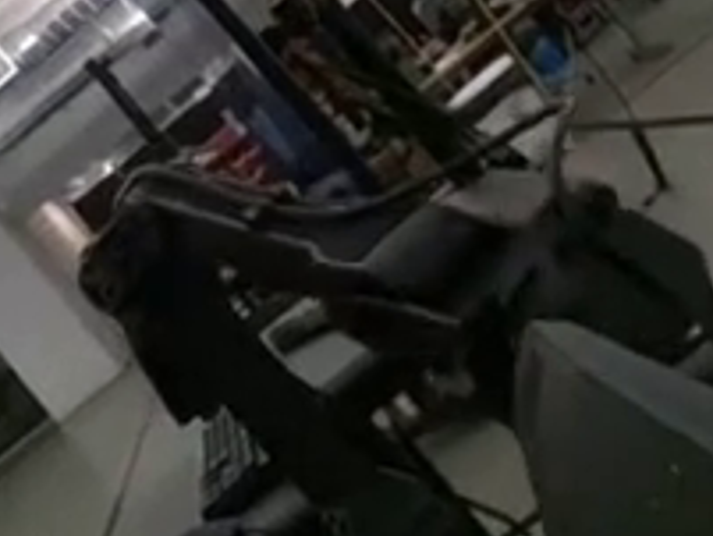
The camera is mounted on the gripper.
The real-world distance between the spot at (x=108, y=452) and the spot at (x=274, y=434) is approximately 179.3 in.
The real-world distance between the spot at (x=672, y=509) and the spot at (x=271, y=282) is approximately 21.2 in.
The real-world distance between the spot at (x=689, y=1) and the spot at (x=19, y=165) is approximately 130.3 in.
